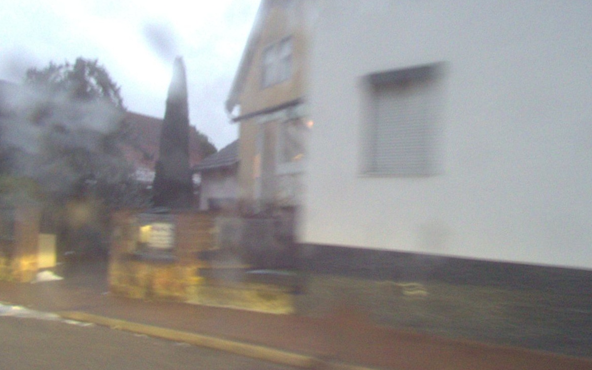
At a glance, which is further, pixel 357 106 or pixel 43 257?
pixel 43 257

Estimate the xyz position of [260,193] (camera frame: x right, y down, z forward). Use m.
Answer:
(-1.07, 0.25, 15.23)

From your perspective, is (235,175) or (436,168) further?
(235,175)

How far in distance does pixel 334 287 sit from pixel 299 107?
17.0ft

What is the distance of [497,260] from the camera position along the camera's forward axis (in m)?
5.63

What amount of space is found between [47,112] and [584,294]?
56.3ft

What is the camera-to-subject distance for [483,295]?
18.6 feet

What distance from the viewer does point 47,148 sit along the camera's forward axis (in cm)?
1751

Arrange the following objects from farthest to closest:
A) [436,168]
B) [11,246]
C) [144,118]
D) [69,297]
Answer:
[144,118] → [11,246] → [69,297] → [436,168]

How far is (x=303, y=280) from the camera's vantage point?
23.6 ft

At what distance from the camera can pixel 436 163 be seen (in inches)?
242

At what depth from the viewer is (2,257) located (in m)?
11.6

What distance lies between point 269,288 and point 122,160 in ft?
47.5

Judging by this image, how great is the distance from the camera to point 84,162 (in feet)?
60.1

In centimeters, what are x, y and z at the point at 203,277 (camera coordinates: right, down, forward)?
(-152, 148, 813)

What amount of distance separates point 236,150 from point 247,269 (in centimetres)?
1120

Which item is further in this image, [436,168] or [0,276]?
[0,276]

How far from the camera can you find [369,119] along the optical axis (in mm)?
6677

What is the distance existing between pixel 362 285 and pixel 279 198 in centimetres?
566

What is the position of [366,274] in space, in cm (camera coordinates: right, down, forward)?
(91, 113, 659)

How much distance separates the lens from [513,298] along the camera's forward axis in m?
5.52

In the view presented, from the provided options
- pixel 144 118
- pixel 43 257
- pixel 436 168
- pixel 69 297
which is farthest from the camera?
pixel 144 118

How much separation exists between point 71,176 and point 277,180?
9.70 m
